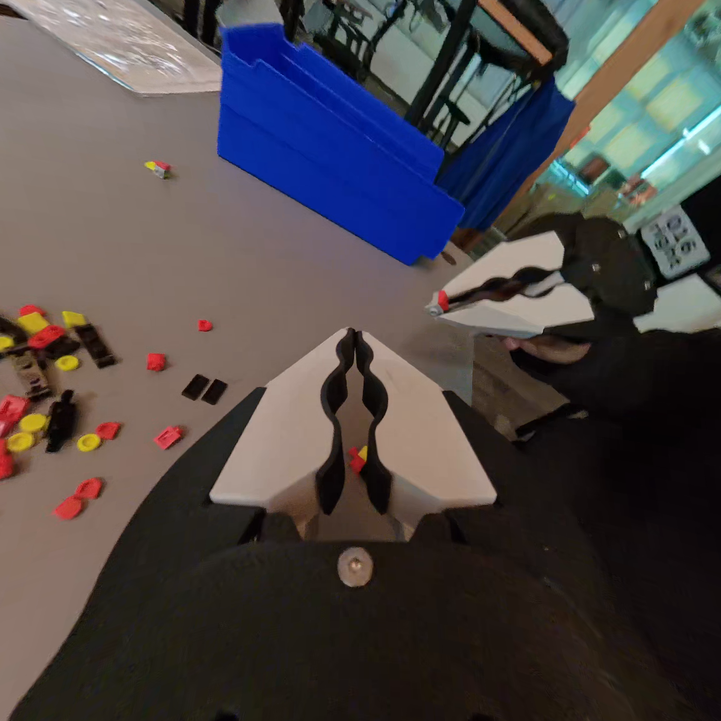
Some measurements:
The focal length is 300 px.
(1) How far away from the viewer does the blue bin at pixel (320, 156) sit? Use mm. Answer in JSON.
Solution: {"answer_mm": 324}
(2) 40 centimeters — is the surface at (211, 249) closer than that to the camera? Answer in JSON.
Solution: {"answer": true}
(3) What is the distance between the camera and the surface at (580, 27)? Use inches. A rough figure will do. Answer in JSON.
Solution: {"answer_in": 174}
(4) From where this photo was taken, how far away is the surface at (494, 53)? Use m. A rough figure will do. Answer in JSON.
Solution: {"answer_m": 1.76}
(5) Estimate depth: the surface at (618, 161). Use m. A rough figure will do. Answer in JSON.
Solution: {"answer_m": 4.76}
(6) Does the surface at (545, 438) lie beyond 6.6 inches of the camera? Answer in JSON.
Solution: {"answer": true}
